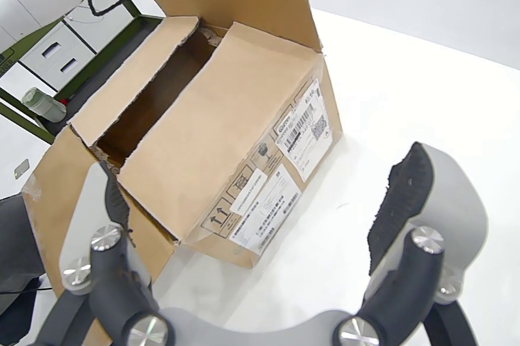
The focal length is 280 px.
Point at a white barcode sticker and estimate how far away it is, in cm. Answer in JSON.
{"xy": [273, 203], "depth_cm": 34.0}
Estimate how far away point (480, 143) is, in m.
0.333
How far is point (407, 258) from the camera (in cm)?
6.8
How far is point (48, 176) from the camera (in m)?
0.378
